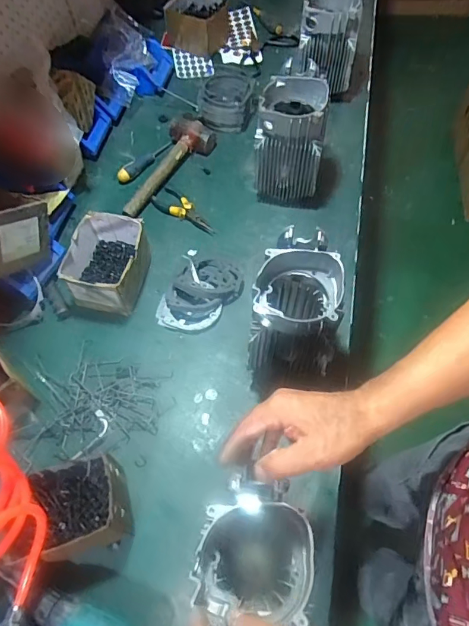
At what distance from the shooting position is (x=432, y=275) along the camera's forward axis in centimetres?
168.7

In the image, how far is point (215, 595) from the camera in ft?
1.458

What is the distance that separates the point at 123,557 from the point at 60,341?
35.6 cm

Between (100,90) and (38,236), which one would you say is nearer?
(38,236)

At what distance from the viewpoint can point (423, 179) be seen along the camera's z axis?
6.537 feet

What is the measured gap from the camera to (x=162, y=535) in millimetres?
628

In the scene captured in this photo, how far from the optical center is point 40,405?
0.711m

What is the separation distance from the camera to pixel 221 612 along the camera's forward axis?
1.431 feet

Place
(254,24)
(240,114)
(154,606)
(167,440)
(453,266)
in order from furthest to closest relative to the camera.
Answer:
(453,266) > (254,24) > (240,114) > (167,440) > (154,606)

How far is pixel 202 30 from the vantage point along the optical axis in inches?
43.30

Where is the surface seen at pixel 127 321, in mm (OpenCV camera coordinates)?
(-188, 15, 781)

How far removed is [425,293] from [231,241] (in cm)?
105.8

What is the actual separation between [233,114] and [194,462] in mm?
745

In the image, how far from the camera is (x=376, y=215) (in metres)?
1.851

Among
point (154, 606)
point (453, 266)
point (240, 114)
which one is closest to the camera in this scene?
point (154, 606)

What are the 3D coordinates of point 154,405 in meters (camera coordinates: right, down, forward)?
(-0.129, 0.148, 0.713)

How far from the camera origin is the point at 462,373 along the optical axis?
38.2 centimetres

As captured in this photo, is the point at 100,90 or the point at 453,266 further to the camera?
the point at 453,266

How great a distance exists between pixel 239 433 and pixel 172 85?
0.946m

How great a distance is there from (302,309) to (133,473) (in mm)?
348

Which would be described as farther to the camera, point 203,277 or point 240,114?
point 240,114

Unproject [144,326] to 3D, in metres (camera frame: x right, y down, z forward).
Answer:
(-0.157, 0.024, 0.776)

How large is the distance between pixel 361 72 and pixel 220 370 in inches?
35.83
